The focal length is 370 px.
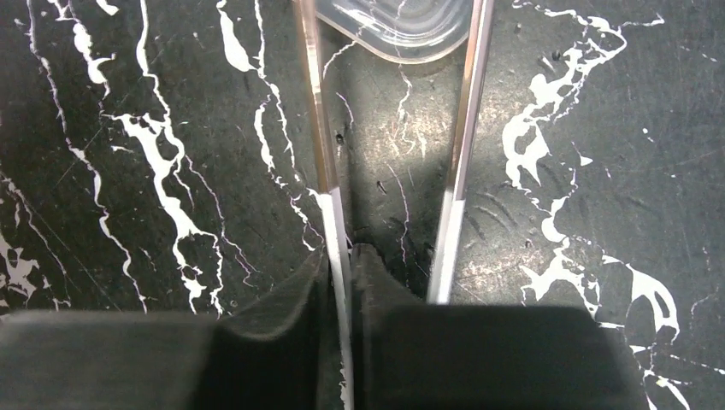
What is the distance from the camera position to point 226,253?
0.166 meters

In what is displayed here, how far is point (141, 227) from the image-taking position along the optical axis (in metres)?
0.173

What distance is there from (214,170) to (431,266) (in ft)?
0.337

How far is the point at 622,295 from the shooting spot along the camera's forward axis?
0.140 metres

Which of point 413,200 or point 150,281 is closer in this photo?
point 413,200

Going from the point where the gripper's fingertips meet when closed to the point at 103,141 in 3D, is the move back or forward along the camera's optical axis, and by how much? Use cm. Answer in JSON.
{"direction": "forward", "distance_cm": 2.2}

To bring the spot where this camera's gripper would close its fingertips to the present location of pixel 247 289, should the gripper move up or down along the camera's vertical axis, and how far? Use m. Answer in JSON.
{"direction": "down", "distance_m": 0.019}

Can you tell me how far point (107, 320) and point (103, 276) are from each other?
181 mm

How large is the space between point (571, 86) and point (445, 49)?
48 mm

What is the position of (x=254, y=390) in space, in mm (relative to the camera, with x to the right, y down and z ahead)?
(-15, 24, 49)

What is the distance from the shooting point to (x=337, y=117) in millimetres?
151

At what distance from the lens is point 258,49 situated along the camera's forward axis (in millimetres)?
154

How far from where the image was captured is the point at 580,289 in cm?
14.2

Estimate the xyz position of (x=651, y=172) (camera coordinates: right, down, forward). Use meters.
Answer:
(0.105, -0.013, 0.134)

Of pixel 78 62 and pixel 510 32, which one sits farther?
pixel 78 62

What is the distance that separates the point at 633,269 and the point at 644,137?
4.9 cm

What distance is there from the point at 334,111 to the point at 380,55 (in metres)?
0.028

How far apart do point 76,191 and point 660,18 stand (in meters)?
0.254

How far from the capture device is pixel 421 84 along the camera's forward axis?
0.144m

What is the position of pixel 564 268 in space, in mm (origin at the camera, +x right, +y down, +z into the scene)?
(78, 23, 142)

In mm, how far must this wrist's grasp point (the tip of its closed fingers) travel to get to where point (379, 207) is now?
23

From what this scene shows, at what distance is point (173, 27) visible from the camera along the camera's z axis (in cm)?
16.0

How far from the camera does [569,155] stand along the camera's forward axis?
13.8 centimetres

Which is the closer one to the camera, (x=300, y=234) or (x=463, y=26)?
(x=463, y=26)

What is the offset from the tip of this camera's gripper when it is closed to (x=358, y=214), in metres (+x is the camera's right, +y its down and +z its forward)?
(0.006, -0.015, 0.005)
